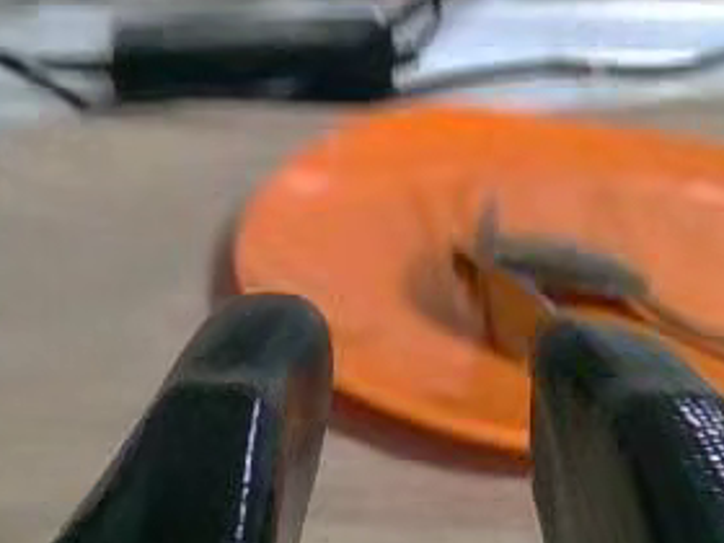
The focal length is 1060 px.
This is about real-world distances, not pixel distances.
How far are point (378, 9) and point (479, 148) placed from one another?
0.154 m

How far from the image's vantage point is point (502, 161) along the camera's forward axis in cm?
38.7

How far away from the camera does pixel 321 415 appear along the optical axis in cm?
9.6

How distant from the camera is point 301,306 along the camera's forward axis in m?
0.099

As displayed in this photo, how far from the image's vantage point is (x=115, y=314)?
294mm

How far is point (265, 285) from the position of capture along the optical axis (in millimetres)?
292

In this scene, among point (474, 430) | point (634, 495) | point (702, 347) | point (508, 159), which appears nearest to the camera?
point (634, 495)

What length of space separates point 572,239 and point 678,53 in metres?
0.257

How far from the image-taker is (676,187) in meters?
0.369

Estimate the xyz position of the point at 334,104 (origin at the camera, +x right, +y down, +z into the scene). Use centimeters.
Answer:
(-1.3, -7.9, 49.4)

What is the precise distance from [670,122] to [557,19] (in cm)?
13.1

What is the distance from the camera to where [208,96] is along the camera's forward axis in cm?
48.2

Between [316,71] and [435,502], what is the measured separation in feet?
1.004

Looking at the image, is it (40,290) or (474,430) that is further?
(40,290)

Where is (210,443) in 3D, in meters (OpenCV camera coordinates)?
(-0.010, 0.012, 0.070)

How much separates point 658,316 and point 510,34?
287 millimetres

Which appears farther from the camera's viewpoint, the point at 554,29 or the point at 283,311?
the point at 554,29

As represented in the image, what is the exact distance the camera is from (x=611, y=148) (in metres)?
0.399

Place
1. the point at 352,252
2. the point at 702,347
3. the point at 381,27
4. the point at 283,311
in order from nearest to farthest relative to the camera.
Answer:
the point at 283,311 < the point at 702,347 < the point at 352,252 < the point at 381,27

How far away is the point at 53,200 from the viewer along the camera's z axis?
357mm

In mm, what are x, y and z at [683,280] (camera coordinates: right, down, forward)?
(94, 3, 307)

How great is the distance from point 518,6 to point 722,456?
502 mm

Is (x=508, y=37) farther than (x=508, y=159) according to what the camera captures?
Yes
